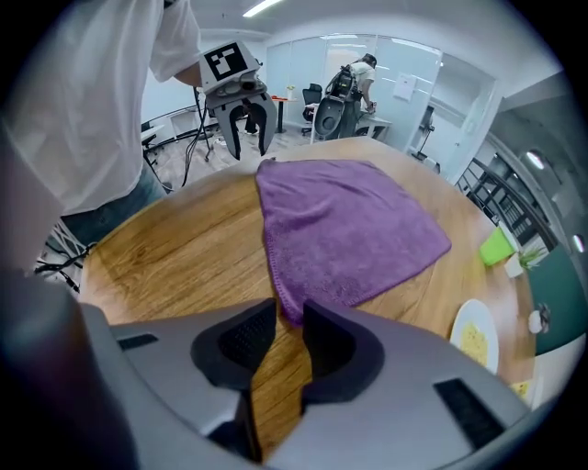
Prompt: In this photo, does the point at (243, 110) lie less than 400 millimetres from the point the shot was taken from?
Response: Yep.

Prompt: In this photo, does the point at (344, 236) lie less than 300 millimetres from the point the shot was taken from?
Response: Yep.

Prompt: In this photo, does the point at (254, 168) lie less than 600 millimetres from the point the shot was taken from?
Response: Yep.

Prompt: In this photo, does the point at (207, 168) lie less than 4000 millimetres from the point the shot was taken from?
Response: Yep.

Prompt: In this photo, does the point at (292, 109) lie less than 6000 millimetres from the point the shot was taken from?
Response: Yep.

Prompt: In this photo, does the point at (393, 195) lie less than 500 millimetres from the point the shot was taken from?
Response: Yep.

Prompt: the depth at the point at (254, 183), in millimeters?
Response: 223 millimetres.

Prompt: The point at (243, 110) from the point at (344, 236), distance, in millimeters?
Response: 270 millimetres.

